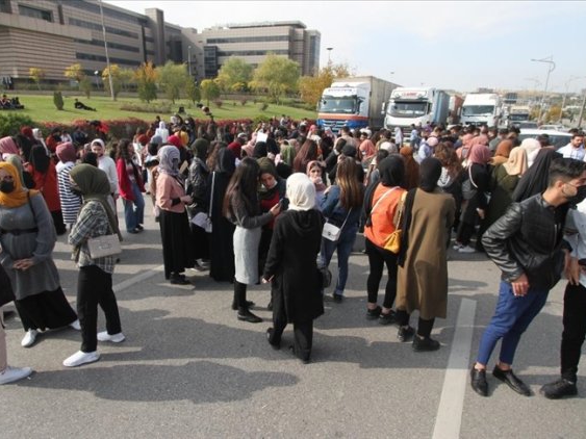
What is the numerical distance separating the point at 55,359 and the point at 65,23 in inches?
3398

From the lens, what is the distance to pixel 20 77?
186ft

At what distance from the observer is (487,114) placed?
81.9ft

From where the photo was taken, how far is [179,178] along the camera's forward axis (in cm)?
511

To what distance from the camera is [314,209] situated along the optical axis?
10.9ft

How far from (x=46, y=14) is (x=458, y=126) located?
78.1 m

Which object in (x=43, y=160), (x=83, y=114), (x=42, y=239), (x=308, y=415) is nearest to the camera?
(x=308, y=415)

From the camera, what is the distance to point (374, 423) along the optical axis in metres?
2.81

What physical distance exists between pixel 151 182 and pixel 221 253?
2.62m

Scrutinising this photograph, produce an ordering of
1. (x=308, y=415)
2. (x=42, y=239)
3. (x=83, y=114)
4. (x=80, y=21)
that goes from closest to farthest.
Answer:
(x=308, y=415)
(x=42, y=239)
(x=83, y=114)
(x=80, y=21)

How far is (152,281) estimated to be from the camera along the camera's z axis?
517 cm

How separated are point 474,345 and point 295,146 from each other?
20.8 ft

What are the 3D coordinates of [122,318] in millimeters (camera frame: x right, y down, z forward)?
(-1948, 1132, 4181)

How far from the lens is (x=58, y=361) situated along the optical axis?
3385 mm

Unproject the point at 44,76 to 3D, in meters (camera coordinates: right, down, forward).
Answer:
(-40.88, -23.50, 59.48)

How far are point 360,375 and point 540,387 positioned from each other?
146 cm

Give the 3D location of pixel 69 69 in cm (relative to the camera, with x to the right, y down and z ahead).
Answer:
(-3803, -2553, 6176)

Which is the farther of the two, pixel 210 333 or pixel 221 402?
pixel 210 333

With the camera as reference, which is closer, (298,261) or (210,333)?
(298,261)

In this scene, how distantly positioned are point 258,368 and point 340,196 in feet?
6.83

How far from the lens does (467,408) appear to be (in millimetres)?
3010

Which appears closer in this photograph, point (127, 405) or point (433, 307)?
point (127, 405)

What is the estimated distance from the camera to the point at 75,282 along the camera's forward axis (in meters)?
5.00
